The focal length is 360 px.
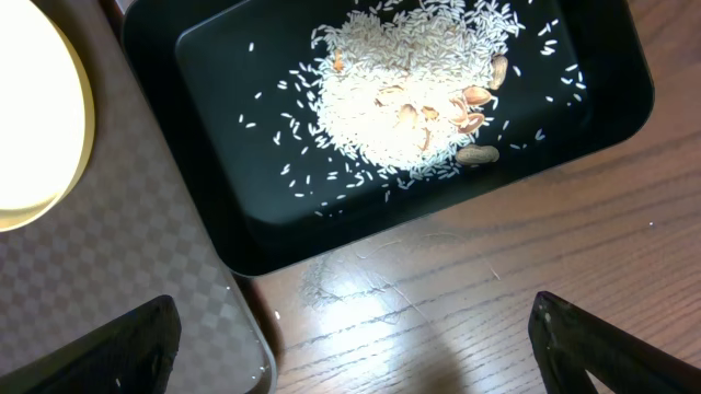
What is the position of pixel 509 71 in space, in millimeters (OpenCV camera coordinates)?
(108, -82, 234)

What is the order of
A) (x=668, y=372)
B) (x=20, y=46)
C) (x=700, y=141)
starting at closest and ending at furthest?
1. (x=668, y=372)
2. (x=700, y=141)
3. (x=20, y=46)

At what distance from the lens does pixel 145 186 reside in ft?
0.894

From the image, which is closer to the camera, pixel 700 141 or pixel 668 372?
pixel 668 372

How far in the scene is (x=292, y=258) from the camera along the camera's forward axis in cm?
24.1

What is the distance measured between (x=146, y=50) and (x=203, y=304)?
0.190m

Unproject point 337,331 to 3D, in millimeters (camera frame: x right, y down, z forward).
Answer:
(-7, 106, 277)

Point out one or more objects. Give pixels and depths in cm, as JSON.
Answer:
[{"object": "black tray", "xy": [208, 99], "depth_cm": 25.6}]

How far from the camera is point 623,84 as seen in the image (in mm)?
211

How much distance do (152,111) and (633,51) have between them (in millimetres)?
285

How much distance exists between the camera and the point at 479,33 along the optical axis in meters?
0.231

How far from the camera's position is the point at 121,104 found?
0.265 meters

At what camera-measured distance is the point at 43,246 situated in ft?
0.949

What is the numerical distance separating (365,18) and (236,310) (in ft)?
0.778

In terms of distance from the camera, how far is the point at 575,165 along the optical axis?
0.243 metres

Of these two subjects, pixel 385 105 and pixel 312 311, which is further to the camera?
pixel 312 311

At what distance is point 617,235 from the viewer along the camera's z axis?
0.811 ft

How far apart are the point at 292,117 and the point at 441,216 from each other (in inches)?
5.03
